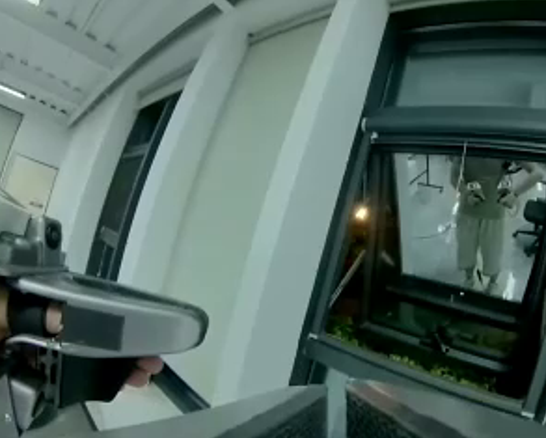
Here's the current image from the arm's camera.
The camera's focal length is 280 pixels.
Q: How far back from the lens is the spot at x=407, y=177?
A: Somewhere near 1.208 metres.
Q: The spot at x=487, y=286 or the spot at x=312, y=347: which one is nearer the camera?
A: It's the spot at x=312, y=347.
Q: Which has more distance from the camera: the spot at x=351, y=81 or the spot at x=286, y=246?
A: That's the spot at x=351, y=81.
